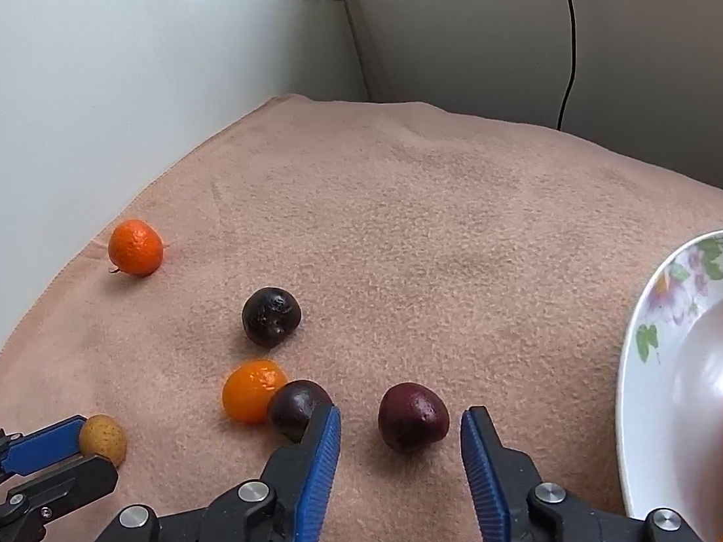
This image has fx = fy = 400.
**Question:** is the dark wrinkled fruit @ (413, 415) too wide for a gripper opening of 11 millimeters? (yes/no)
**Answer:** yes

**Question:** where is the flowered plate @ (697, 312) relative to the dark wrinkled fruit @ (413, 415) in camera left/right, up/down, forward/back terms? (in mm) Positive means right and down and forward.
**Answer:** [110, -34, -5]

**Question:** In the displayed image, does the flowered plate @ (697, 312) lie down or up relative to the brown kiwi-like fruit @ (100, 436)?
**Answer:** up

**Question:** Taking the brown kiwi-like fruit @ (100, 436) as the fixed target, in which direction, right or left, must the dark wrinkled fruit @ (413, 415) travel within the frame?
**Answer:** left

